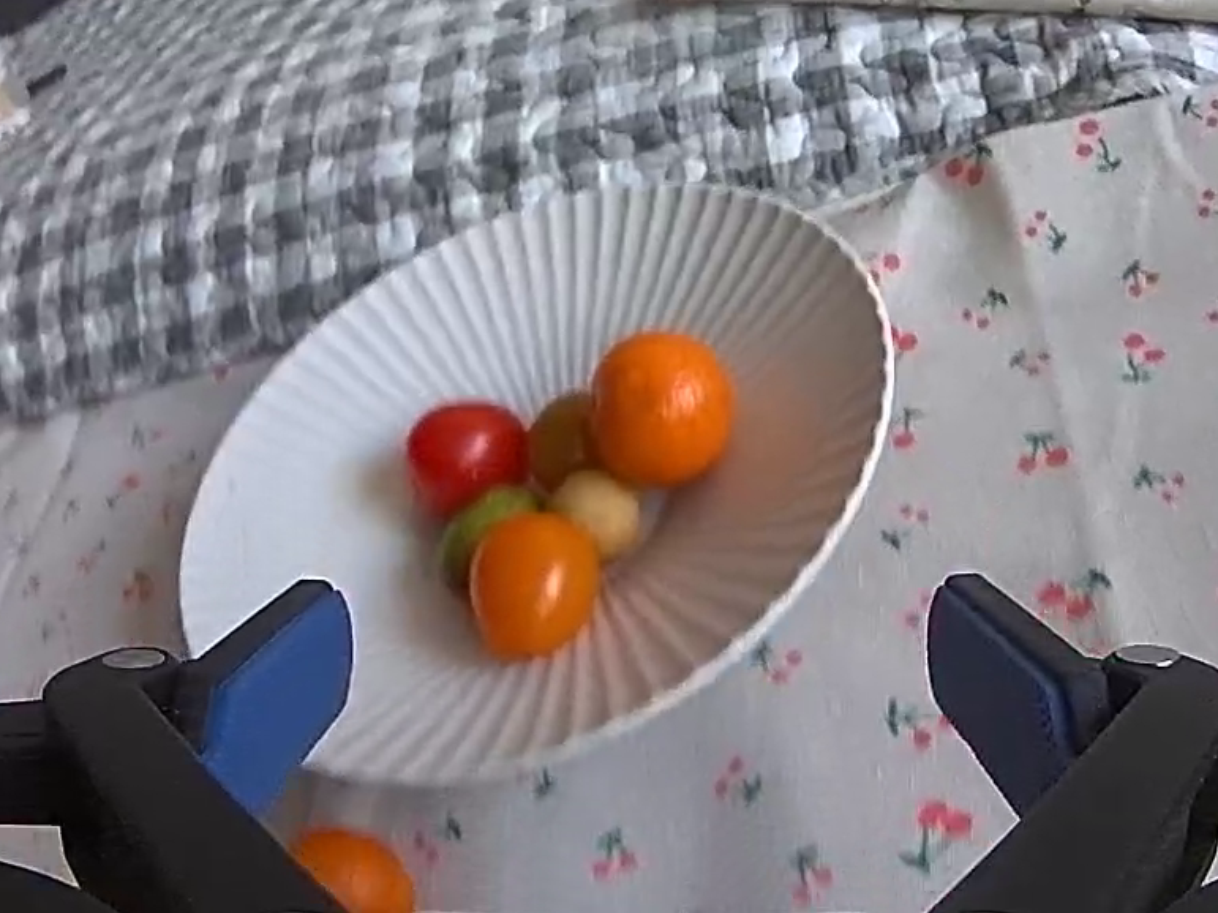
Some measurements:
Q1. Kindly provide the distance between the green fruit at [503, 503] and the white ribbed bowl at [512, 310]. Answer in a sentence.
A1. The 3D distance between the green fruit at [503, 503] and the white ribbed bowl at [512, 310] comes to 9.1 centimetres.

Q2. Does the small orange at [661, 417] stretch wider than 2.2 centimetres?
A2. Yes.

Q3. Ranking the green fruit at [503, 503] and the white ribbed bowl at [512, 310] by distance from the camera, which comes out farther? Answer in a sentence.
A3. Between the green fruit at [503, 503] and the white ribbed bowl at [512, 310], the more distant from the lens is the white ribbed bowl.

